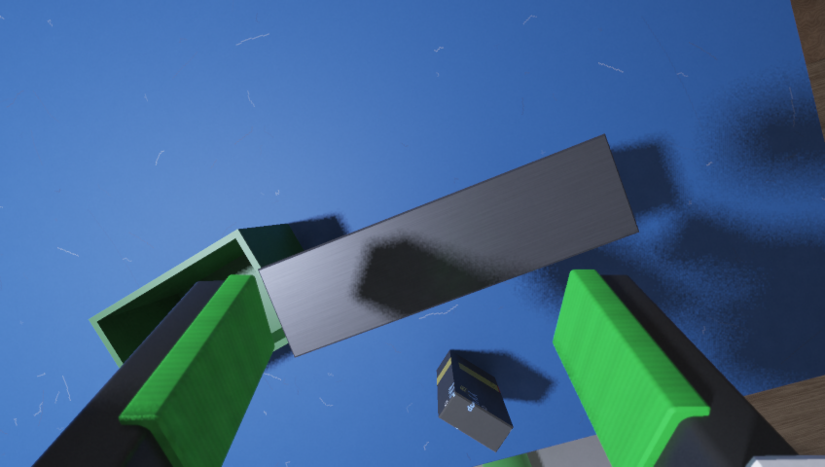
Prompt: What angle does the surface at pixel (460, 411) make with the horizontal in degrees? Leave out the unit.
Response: 0

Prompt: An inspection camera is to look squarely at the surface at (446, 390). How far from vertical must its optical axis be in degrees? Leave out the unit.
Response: 90

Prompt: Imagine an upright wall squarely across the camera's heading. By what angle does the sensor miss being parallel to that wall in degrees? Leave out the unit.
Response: 85

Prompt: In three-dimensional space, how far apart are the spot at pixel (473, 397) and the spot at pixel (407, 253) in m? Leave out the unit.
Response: 0.104

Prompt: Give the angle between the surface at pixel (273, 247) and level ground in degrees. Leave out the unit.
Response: 90

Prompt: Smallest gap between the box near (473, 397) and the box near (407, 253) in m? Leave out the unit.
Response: 0.058

